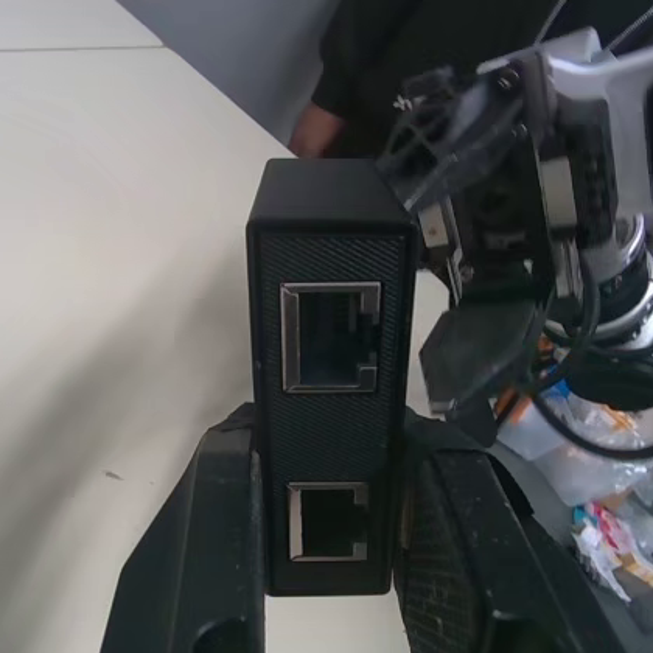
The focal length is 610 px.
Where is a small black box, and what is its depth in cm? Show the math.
Location: (330, 237)
Opposite edges: (254, 377), (406, 377)
Span in pixels = 406 - 254 = 152 px
Physical span: about 2.0 cm
Distance = focal length * physical span / span in pixels = 610 * 2.0 / 152 = 8.0 cm
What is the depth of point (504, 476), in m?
0.08
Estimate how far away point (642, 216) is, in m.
0.17
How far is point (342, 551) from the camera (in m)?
0.09
